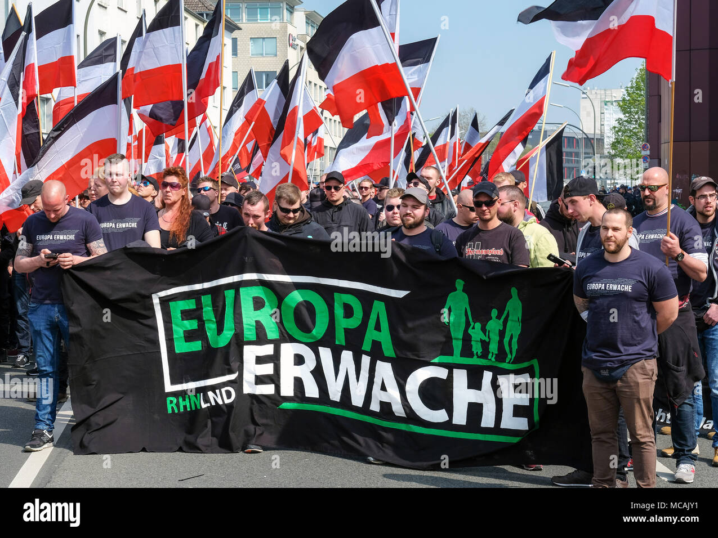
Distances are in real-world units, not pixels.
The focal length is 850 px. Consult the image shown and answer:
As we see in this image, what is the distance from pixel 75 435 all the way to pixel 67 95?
1076 cm

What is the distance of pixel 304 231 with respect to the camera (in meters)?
7.56

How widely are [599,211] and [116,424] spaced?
12.8 feet

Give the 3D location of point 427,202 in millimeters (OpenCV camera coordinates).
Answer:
(552, -536, 6827)

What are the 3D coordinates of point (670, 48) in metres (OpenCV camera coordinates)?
(2.28, -1.61, 6.22)

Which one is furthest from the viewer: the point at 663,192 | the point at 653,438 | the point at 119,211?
the point at 119,211

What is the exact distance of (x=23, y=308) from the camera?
10541 mm

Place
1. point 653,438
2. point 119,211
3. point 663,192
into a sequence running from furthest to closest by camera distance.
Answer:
point 119,211 → point 663,192 → point 653,438

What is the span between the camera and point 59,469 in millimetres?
5962

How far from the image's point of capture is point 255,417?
6.37 meters

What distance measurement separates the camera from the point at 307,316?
638cm

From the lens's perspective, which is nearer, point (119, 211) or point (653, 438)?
point (653, 438)

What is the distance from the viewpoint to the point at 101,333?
257 inches

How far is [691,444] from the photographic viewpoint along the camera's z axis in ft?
19.6

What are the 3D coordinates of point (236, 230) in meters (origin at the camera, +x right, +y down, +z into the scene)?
(-0.93, -0.29, 6.49)

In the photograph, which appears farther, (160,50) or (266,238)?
(160,50)

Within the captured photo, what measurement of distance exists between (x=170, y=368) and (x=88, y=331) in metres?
0.71

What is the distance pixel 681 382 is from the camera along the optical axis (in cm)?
586

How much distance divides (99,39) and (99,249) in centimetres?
4064

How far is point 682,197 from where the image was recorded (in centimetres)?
2869

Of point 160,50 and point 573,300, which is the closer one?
point 573,300

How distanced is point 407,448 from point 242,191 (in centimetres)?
1038
